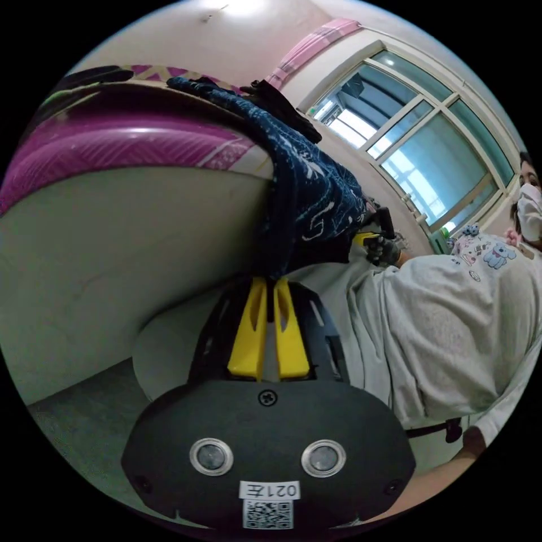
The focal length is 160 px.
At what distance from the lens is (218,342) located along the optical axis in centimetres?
7.1

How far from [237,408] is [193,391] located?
18mm

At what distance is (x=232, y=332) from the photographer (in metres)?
0.077

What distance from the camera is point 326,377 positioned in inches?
2.24

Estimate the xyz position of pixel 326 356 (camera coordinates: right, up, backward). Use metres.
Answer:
(0.025, -0.037, -0.066)

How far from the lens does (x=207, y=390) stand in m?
0.047

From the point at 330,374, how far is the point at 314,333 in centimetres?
2.3

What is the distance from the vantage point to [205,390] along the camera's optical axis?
46mm

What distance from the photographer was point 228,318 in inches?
3.27

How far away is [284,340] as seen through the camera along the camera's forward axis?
0.075 meters

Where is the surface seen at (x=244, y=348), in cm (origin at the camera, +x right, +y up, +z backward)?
(-1.3, -3.4, -7.0)

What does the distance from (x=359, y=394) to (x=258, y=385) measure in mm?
39

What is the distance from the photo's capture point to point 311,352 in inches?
2.67

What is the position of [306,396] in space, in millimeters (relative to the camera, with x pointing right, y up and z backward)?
(12, -42, -46)

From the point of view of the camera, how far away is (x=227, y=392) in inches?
1.83

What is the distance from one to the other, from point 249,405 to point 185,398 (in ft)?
0.080
